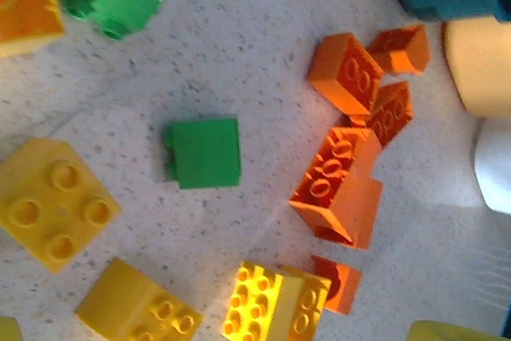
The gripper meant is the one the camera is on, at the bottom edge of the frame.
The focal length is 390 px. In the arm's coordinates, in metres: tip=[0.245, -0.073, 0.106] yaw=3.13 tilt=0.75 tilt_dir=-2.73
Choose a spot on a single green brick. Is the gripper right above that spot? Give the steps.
Single green brick: pixel (203, 153)
Going straight down, the gripper lands at: (67, 244)
Gap right in the image ≈ 0.057 m
Gap up in the image ≈ 0.038 m
Image right, in the arm's axes = (cos(yaw), sin(yaw)) = (cos(3.13), sin(3.13)) = (-1.000, 0.012)
Image up, in the arm's axes = (-sin(yaw), cos(yaw)) = (-0.012, -1.000)
Move = gap right × image right + gap up × image up = 0.057 × (-1.000, 0.012) + 0.038 × (-0.012, -1.000) = (-0.057, -0.037) m
Target = tip + move = (0.245, -0.073) + (-0.057, -0.037) = (0.188, -0.110) m
Length of the move = √((-0.057)² + (-0.037)²) = 0.068 m
Lined up (within 0.02 m)? 0.068 ≥ 0.02, so no
